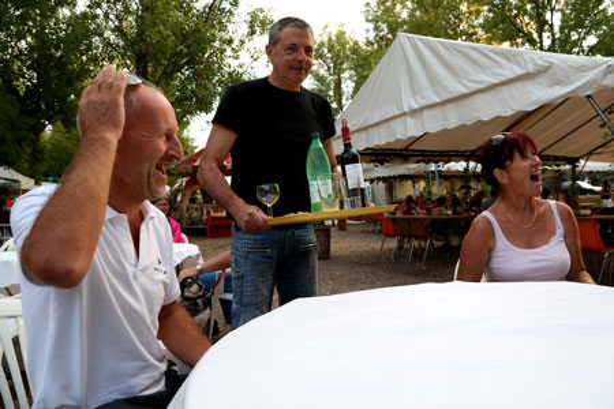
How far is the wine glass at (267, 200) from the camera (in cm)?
226.4
